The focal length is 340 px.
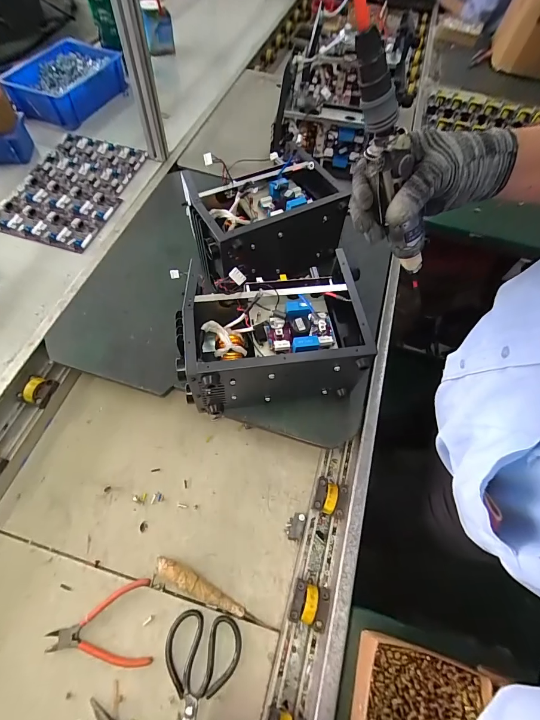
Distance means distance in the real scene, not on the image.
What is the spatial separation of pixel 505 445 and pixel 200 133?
1.216 m

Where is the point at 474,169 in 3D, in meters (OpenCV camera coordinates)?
(0.199, -0.185, 0.333)

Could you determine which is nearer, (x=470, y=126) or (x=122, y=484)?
(x=122, y=484)

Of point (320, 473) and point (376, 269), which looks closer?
point (320, 473)

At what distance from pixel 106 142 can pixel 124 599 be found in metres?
1.063

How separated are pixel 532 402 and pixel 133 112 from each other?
1.072 meters

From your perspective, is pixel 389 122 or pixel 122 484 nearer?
pixel 389 122

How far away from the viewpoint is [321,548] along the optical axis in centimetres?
55.3

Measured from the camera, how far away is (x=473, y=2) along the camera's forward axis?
5.545 ft

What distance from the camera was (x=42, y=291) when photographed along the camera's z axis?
0.692m

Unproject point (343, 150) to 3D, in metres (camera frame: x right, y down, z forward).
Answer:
(0.191, -0.543, 0.886)

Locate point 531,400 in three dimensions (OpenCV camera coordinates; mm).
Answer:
(214, 33, 280)

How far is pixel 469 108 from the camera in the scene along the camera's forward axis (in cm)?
113.1

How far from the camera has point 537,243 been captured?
0.913 meters

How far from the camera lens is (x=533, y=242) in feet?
2.986

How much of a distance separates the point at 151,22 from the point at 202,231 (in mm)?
1031

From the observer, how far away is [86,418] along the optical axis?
0.650 meters

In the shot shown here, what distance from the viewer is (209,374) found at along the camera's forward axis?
1.499 ft

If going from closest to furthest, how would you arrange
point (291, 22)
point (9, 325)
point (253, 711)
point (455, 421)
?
point (455, 421)
point (253, 711)
point (9, 325)
point (291, 22)

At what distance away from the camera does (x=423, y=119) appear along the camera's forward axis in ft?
3.729

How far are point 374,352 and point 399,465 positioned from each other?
74.4cm

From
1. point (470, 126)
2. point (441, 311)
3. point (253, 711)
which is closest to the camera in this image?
point (253, 711)

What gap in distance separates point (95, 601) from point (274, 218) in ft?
2.209
